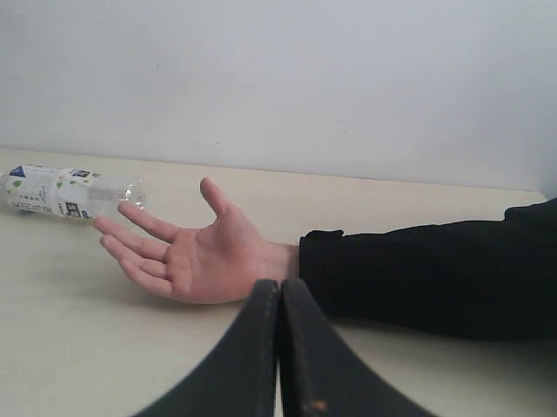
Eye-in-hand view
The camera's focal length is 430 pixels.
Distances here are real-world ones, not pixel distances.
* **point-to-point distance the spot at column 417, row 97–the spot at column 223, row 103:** 29.6 centimetres
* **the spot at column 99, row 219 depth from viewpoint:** 41.4 centimetres
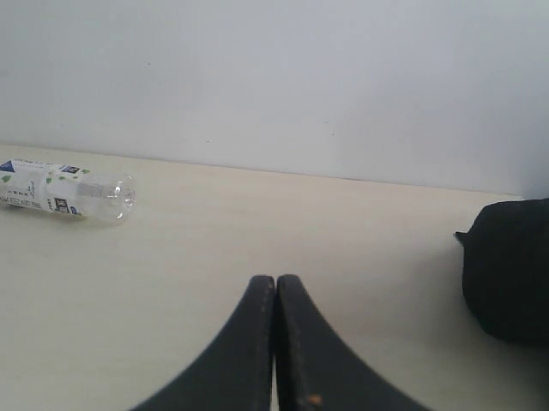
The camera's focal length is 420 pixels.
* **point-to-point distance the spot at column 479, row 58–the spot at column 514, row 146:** 16.6 centimetres
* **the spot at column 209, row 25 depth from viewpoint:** 60.9 centimetres
